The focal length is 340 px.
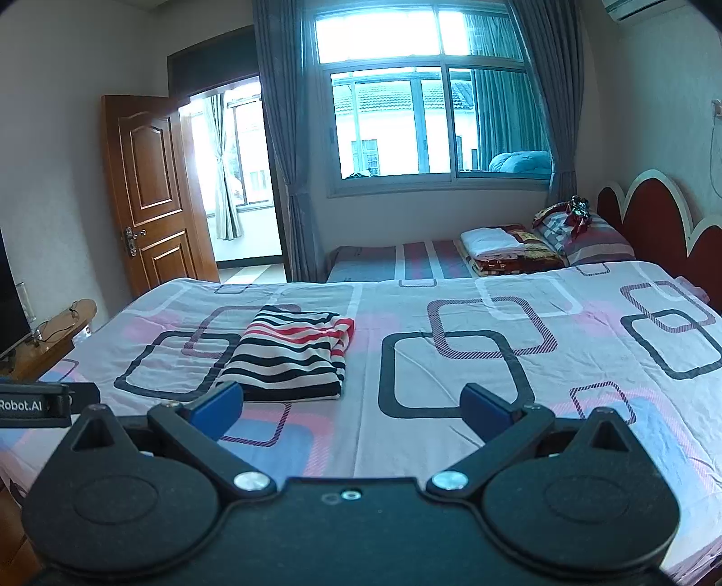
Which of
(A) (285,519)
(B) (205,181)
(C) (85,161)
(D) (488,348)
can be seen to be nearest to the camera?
(A) (285,519)

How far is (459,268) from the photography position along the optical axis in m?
1.802

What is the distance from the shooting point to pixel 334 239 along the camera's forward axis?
2.343 m

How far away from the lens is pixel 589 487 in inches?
1.86

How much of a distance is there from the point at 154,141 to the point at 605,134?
3.339 metres

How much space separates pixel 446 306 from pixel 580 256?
50.57 inches

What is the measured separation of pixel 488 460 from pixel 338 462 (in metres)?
0.389

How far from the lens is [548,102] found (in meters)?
1.725

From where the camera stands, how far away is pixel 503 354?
58.9 centimetres

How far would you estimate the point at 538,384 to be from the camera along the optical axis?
494 millimetres

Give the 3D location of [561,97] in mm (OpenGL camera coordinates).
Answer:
(1473, 1490, -1690)

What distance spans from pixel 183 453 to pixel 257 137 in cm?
422.6

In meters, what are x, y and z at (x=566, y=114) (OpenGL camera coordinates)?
(1.517, 1.380, -1.747)

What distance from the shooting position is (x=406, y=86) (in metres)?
2.087

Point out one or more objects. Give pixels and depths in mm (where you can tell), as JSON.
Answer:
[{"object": "open wooden door", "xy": [150, 193], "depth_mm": 1915}, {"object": "red headboard", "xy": [654, 216]}]

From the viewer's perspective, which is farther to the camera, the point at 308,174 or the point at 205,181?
the point at 205,181

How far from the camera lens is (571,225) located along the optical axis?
162.4cm
